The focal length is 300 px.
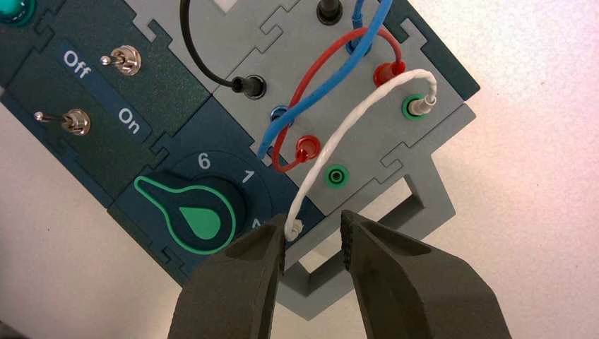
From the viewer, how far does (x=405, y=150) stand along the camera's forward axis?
0.168 m

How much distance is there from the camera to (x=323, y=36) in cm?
16.1

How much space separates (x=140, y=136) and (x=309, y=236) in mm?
122

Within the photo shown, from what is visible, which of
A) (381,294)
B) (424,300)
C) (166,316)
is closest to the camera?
(424,300)

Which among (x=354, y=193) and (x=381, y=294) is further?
(x=354, y=193)

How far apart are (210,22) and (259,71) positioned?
0.039 meters

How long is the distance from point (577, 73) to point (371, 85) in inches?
7.17

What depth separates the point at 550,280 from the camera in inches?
10.21

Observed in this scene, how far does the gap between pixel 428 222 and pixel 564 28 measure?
185 millimetres

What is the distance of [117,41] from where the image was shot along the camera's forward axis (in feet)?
0.579

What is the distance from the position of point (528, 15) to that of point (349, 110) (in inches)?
6.74

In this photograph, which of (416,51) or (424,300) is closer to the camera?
(424,300)

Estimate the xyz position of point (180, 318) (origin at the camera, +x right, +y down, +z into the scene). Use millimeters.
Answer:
(-27, 35, 69)

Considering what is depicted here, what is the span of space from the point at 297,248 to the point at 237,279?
11.7 cm

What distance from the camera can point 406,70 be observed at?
6.25 inches

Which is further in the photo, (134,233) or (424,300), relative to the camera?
(134,233)

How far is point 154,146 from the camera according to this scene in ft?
0.614

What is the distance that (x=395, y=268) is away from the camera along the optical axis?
0.082 m

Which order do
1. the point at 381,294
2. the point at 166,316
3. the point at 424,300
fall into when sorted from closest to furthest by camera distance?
the point at 424,300 → the point at 381,294 → the point at 166,316

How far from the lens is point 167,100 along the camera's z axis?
180 mm

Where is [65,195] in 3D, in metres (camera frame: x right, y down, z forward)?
(-0.237, 0.028, 0.304)

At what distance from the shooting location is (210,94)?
0.578ft

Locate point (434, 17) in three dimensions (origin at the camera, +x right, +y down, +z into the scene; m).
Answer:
(0.104, -0.115, 0.228)
